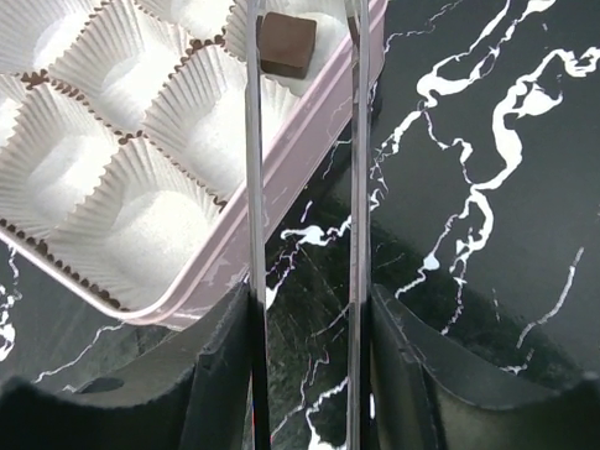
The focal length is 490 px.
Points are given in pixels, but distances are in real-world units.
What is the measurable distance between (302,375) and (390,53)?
0.17 metres

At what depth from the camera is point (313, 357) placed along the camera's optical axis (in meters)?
0.22

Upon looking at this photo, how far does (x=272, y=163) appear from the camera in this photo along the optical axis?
190 millimetres

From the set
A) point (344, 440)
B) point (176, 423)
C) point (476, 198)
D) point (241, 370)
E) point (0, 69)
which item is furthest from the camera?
point (0, 69)

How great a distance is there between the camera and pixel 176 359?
0.09m

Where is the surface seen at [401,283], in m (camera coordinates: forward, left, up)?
(0.220, -0.046, -0.027)

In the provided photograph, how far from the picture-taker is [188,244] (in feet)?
0.76

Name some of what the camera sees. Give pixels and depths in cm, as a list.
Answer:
- tin (204, 283): 19.2 cm

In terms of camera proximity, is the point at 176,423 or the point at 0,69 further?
the point at 0,69

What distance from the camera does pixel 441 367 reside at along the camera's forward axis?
0.270ft

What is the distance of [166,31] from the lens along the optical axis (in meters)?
0.23

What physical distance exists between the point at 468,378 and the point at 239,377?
0.06m

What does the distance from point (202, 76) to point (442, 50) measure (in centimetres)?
12.3

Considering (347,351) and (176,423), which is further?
(347,351)

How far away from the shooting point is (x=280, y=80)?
235 mm

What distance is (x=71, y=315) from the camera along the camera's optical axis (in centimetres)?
23.7

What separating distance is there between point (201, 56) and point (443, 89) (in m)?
0.12

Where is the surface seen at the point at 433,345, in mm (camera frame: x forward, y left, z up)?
(93, -26, -24)
